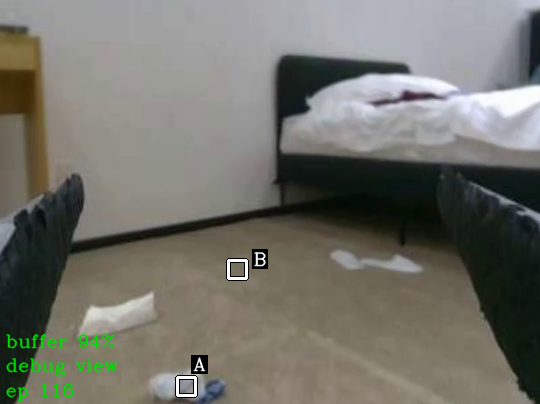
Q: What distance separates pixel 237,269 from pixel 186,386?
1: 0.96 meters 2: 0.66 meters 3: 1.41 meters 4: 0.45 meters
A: 1
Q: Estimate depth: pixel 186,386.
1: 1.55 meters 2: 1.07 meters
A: 2
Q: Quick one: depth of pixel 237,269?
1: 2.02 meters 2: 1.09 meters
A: 1
